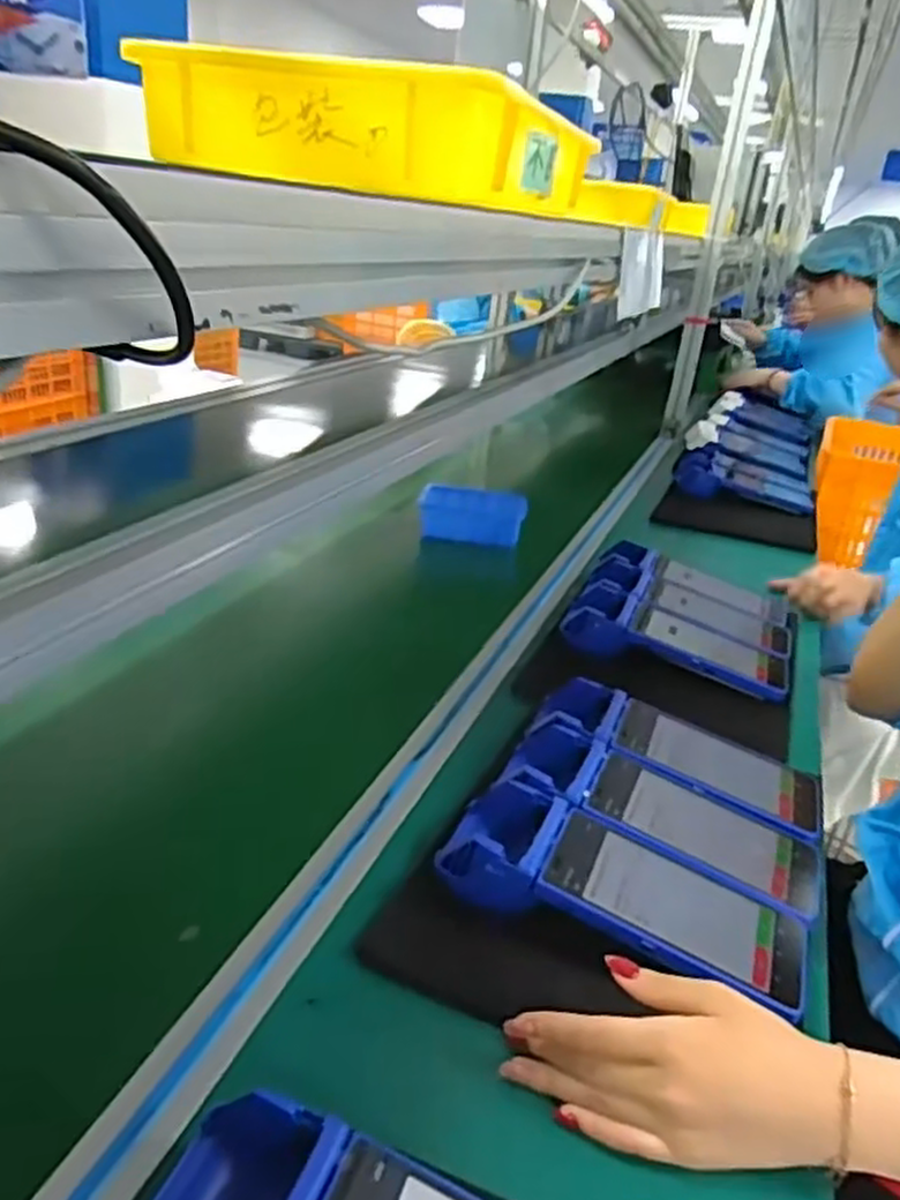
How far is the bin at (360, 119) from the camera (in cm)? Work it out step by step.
Edge pixels: (142, 93), (598, 151)
True size ≈ 38.4 cm
Apparent size = √((598 - 142)² + (151 - 93)²) = 460 px
Focal length ≈ 830 px
Distance = focal length × true size / apparent size = 830 × 38.4 / 460 = 69.3 cm
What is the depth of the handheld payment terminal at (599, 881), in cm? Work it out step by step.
Edge pixels: (458, 822), (803, 992)
True size ≈ 24.4 cm
Apparent size = √((803 - 458)² + (992 - 822)²) = 385 px
Distance = focal length × true size / apparent size = 830 × 24.4 / 385 = 52.6 cm
